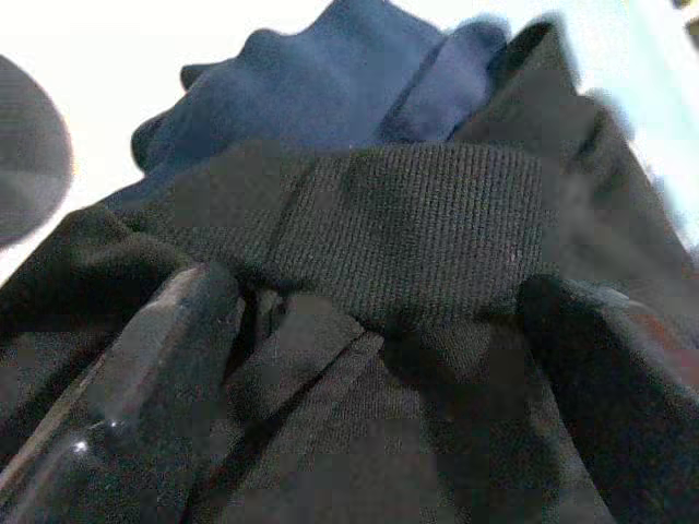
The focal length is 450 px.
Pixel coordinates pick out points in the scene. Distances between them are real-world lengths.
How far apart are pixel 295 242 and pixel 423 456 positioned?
2.26 inches

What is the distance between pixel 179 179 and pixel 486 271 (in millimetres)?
81

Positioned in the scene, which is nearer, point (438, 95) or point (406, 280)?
point (406, 280)

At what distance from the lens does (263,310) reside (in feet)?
0.337

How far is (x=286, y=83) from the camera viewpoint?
5.45 inches

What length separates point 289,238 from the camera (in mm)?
108

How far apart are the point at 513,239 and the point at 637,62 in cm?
23.2

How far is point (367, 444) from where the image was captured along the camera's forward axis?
0.098 meters

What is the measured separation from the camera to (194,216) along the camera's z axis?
110 millimetres

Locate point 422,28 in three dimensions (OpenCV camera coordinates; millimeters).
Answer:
(26, -88, 168)

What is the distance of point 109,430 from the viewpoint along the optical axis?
5.5 cm

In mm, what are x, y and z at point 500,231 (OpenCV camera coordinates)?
(35, -7, 105)

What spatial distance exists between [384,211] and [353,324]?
29mm

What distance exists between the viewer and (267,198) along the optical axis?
0.372 feet

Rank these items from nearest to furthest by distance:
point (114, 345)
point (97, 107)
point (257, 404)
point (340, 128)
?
point (114, 345)
point (257, 404)
point (340, 128)
point (97, 107)

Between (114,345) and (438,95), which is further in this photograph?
(438,95)

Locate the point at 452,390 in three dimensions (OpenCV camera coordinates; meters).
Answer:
(0.023, 0.030, 0.102)

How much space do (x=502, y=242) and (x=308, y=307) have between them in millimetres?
48

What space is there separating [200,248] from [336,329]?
38 millimetres

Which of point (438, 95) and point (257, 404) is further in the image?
point (438, 95)

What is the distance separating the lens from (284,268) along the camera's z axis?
105mm

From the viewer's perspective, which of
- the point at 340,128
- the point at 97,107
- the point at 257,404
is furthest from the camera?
the point at 97,107

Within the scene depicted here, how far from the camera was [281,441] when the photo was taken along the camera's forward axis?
91 mm
